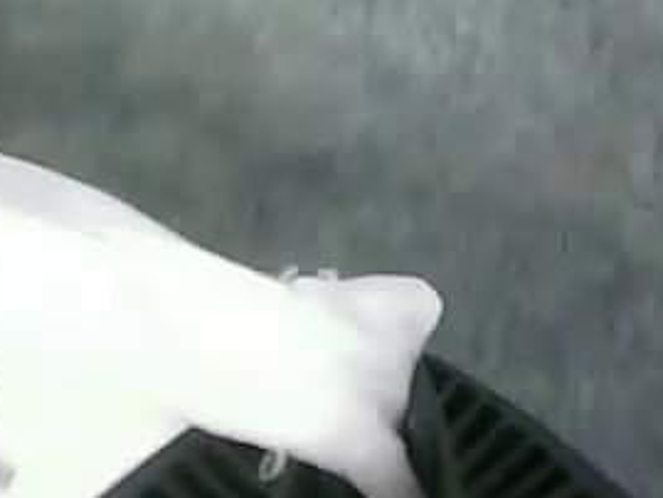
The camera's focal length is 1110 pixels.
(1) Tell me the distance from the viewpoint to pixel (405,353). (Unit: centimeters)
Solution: Roughly 13.8 cm.
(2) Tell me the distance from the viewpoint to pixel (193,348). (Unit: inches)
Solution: Roughly 5.4 in.
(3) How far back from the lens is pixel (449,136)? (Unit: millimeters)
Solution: Roughly 254 mm.
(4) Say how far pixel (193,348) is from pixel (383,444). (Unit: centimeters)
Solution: Roughly 2.7 cm.
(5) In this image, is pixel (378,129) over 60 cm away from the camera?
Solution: No.
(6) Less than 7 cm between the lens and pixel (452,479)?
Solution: No.
